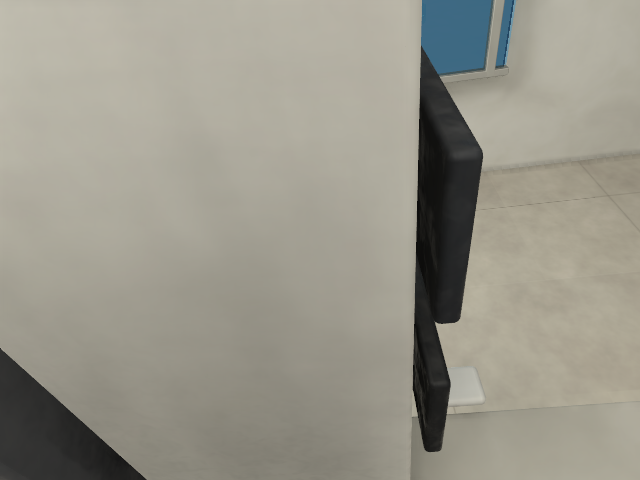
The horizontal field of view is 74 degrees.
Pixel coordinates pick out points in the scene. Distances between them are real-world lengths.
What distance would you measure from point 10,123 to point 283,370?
310 mm

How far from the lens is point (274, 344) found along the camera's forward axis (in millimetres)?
402

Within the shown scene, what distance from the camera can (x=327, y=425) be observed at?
0.517 metres

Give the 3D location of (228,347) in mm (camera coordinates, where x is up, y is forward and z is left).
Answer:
(-103, 405, 88)

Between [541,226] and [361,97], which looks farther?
[541,226]

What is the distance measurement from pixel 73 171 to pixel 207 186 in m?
0.085

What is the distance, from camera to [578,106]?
2.560 metres

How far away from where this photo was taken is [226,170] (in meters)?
0.273

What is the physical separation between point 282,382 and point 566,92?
8.994 feet

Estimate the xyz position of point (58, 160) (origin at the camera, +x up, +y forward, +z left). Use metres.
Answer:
(0.050, 0.267, 0.165)

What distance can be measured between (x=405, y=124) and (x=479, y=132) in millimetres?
2670

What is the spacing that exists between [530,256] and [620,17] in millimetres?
1349

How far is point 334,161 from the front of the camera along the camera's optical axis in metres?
0.269

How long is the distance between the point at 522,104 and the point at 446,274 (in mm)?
2549

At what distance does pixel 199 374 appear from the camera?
43.7 centimetres

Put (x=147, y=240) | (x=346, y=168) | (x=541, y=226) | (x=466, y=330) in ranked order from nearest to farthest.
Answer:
1. (x=346, y=168)
2. (x=147, y=240)
3. (x=466, y=330)
4. (x=541, y=226)

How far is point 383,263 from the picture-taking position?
0.331 meters

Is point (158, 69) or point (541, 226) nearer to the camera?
point (158, 69)

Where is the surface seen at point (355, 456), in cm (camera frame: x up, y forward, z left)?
(-29.8, 58.1, -4.9)

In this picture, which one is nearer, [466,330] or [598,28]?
[466,330]

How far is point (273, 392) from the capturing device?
0.463m

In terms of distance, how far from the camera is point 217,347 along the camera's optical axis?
405 mm

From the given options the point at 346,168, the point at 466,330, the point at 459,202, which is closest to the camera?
the point at 346,168
